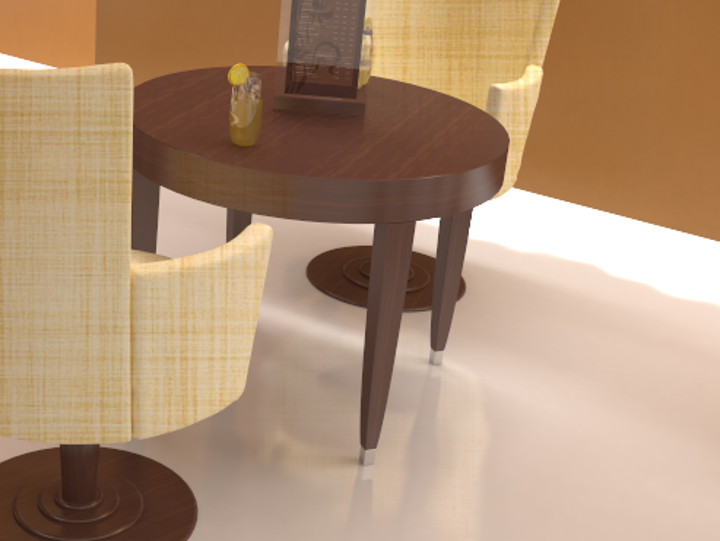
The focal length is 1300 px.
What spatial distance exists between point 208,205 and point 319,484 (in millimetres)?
1704

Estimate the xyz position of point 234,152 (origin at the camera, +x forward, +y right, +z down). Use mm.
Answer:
(2639, -256, -239)

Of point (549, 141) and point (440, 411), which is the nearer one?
point (440, 411)

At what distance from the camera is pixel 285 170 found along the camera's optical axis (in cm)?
257

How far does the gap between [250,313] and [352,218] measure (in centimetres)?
40

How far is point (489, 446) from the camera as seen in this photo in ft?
9.86

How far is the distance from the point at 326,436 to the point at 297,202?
0.66 metres

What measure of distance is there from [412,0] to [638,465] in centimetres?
160

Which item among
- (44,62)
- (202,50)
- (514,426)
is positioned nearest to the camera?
(514,426)

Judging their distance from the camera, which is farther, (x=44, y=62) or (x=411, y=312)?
(x=44, y=62)

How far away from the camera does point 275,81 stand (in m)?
3.19

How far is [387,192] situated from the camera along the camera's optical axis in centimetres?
259

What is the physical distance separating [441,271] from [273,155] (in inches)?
29.9

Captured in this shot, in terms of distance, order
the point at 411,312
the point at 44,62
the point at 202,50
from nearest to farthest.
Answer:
the point at 411,312, the point at 202,50, the point at 44,62

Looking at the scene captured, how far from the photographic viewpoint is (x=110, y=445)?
112 inches

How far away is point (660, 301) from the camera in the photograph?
3916 mm

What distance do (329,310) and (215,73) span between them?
2.54 ft

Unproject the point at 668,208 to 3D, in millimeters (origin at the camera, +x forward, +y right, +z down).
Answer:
(4212, 994, -199)

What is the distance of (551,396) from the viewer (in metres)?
3.27

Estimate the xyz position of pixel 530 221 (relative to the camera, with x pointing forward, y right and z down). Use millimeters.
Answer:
(4459, 585, -167)

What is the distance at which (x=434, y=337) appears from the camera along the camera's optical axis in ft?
11.0

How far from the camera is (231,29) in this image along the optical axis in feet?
15.8

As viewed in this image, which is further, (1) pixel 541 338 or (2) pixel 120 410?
(1) pixel 541 338
